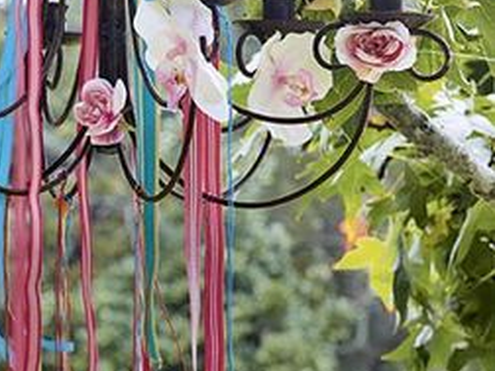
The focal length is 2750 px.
- real distance the chandelier arm seen at (317, 179) to the hanging ribbon bundle seen at (201, 181): 0.13 metres
